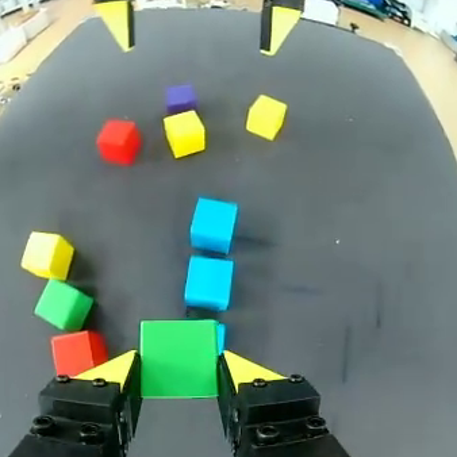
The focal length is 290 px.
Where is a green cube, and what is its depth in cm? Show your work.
Location: (177, 349)
Edge pixels: (141, 359), (217, 359)
Size in the image = 217 - 141 = 76 px
Actual size ≈ 2.9 cm
Distance from the camera = focal length * actual size / size in the image = 290 * 2.9 / 76 = 11.1 cm
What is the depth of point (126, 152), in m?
0.26
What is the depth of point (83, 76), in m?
0.34
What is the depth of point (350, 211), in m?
0.24
